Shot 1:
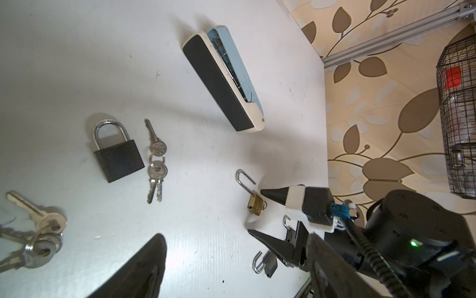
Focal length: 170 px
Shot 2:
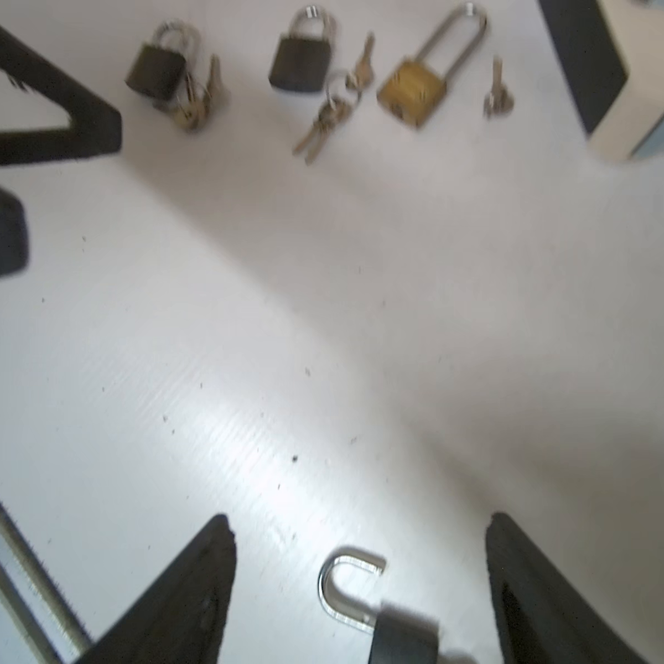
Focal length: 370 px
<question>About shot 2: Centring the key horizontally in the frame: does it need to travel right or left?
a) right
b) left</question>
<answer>b)</answer>
